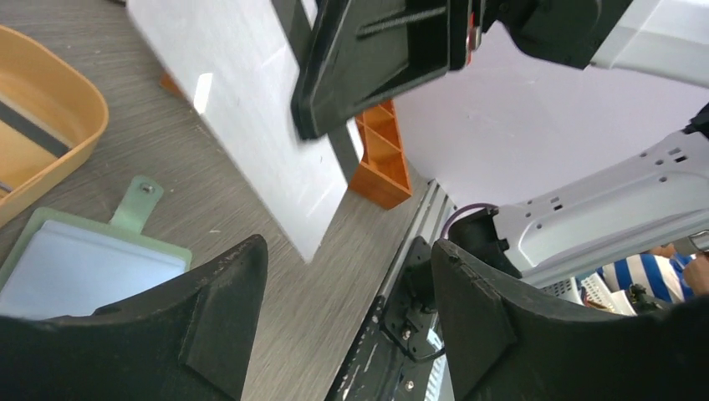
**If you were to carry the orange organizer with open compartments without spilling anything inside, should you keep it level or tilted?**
Level

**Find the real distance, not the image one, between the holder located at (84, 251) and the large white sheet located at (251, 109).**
Approx. 22.2 cm.

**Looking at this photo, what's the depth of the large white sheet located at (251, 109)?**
Approx. 8.5 cm.

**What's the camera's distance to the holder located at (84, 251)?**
Approx. 23.6 cm.

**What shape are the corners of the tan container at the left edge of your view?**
The container's visible corner is rounded.

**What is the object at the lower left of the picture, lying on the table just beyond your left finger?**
A green board with a white surface

